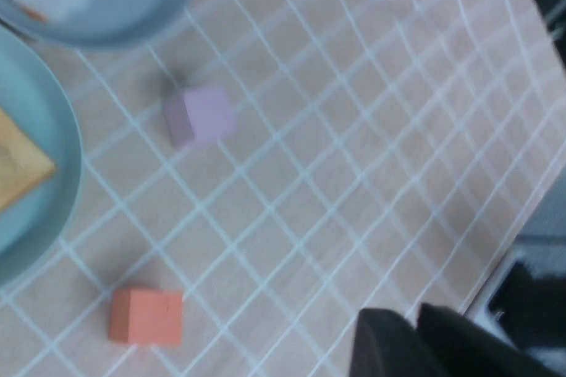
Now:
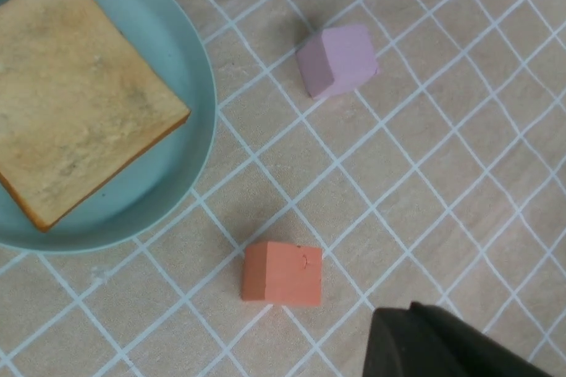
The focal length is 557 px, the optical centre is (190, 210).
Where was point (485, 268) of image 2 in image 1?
[329, 295]
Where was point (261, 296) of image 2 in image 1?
[125, 340]
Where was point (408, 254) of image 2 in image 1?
[263, 287]
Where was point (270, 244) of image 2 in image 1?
[133, 292]
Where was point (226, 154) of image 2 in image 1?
[93, 203]
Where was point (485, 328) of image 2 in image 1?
[330, 351]
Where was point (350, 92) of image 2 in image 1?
[212, 142]
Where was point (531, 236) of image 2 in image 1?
[370, 265]
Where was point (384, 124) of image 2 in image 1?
[242, 171]
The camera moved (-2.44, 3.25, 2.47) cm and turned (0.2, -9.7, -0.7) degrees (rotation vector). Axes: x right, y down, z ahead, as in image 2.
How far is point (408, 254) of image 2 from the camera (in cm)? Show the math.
Same point in image 1: (263, 287)
Lens distortion: small
With the camera's turn undone = (263, 287) rotated by (-0.2, 9.7, 0.7) degrees = (361, 293)
Parallax in x = 361 - 408 = -47 px
Pixels from centre = 361 - 190 = 171 px
Depth = (focal length · move right - pixels from centre · move ahead) / parallax = (557 · (-2.44) - 171 · 2.47) / (-47) = (-1359.08 - 422.37) / (-47) = -1781.45 / (-47) = 37.9 cm
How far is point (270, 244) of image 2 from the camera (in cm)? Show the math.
Same point in image 1: (133, 292)
Lens distortion: small
With the camera's turn undone = (133, 292) rotated by (-0.2, 9.7, 0.7) degrees = (227, 294)
Parallax in y = 294 - 244 = 50 px
Pixels from centre = 294 - 210 = 84 px
Depth = (focal length · move down - pixels from centre · move ahead) / parallax = (557 · 3.25 - 84 · 2.47) / 50 = (1810.25 - 207.48) / 50 = 1602.77 / 50 = 32.1 cm
